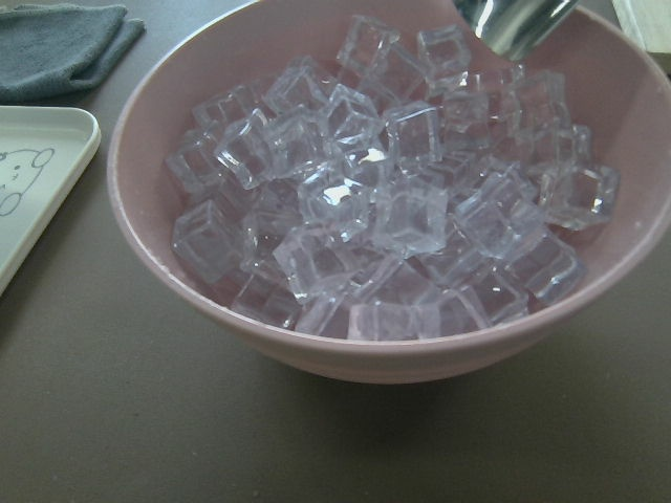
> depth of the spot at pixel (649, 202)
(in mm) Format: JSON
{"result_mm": 163}
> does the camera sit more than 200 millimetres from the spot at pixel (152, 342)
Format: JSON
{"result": true}
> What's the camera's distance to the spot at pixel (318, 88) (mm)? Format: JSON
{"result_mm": 221}
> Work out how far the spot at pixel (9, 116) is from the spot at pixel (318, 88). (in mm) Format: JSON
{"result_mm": 265}
